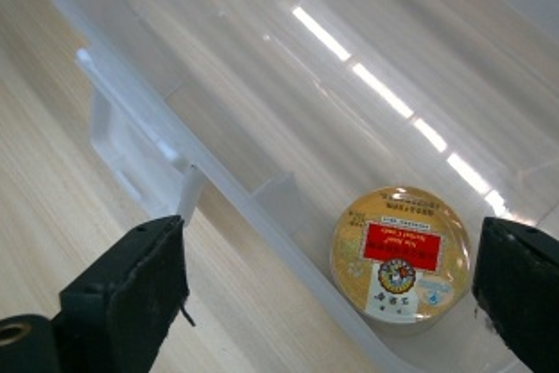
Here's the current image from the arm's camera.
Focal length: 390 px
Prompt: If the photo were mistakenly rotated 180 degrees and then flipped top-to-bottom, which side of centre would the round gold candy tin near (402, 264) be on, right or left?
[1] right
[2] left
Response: 2

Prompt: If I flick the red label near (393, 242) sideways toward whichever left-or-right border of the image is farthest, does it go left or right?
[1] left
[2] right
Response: 1

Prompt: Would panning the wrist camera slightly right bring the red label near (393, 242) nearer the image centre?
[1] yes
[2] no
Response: 1

